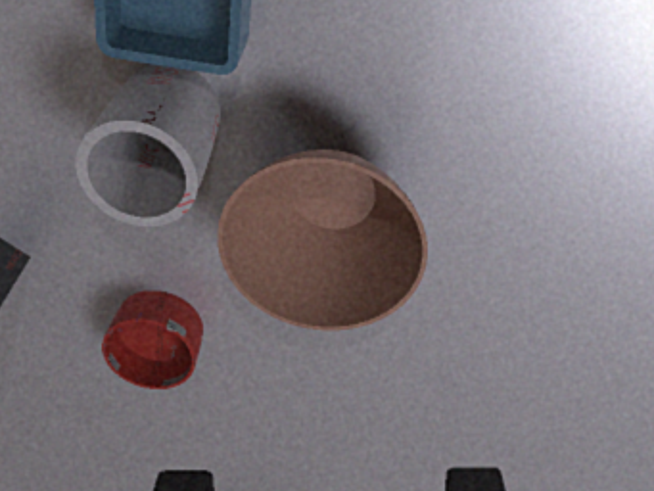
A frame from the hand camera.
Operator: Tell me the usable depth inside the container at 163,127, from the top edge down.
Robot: 4.6 cm.
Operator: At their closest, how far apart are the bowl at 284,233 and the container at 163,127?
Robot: 1.2 cm.
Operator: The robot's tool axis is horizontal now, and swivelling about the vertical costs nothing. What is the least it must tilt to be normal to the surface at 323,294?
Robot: 25°.
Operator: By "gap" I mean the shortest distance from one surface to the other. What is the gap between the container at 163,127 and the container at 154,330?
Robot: 7.6 cm.
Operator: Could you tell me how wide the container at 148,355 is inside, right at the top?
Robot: 4.1 cm.
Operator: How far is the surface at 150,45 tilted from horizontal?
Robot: 89°.
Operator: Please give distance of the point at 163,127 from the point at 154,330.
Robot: 14.8 cm.
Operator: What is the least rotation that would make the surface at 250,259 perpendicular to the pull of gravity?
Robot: 67°.
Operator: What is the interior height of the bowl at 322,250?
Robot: 4.2 cm.
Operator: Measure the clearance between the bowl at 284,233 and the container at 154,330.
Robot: 5.8 cm.
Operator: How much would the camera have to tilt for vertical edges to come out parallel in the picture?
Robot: 54°.
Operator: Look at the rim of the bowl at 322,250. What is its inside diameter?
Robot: 7.9 cm.
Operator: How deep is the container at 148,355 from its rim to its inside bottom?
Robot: 1.7 cm.
